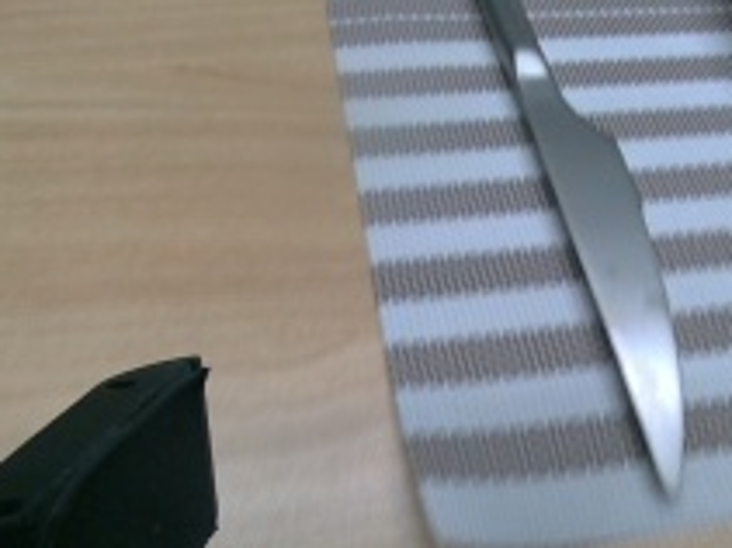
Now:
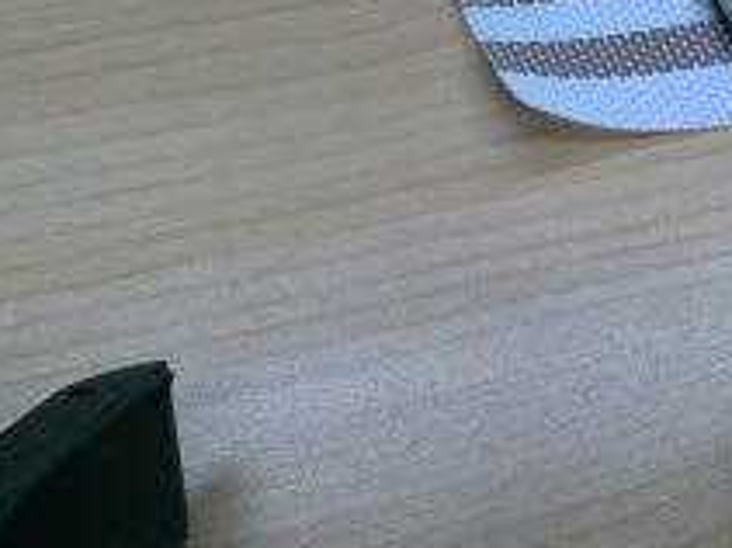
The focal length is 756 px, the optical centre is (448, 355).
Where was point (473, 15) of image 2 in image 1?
[406, 404]
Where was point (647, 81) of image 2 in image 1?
[558, 487]
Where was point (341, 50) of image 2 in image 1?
[277, 429]
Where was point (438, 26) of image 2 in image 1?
[371, 406]
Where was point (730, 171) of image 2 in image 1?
out of view
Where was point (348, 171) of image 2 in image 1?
out of view
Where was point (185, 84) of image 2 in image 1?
hidden
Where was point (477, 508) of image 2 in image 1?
out of view
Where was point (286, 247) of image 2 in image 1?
out of view
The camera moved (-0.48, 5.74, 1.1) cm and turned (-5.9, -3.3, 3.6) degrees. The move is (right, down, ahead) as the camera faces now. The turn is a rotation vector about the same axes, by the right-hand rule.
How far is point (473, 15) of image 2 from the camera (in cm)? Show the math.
Same point in image 1: (406, 404)
Lens distortion: small
Without the rotation = (406, 404) rotated by (5.9, 3.3, -3.6) degrees = (450, 327)
Shift in y = 327 - 15 = 312 px
Pixels from centre = 327 - 355 = -28 px
Depth = (focal length * move down - pixels from centre * move ahead) / shift = (756 * 5.74 - (-28) * 1.1) / 312 = (4339.44 - (-30.8)) / 312 = 4370.24 / 312 = 14.0 cm
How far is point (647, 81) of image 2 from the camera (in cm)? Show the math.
Same point in image 1: (558, 487)
Lens distortion: small
Without the rotation = (558, 487) rotated by (5.9, 3.3, -3.6) degrees = (607, 400)
Shift in y = 400 - 81 = 319 px
Pixels from centre = 400 - 355 = 45 px
Depth = (focal length * move down - pixels from centre * move ahead) / shift = (756 * 5.74 - 45 * 1.1) / 319 = (4339.44 - 49.5) / 319 = 4289.94 / 319 = 13.4 cm
